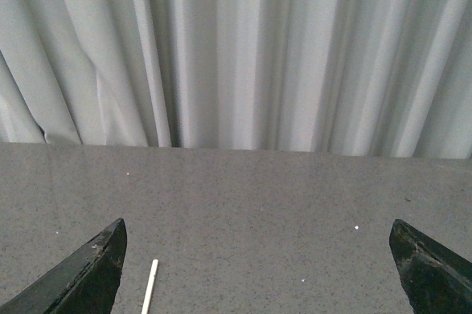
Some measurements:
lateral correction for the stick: left
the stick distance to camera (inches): 17.3
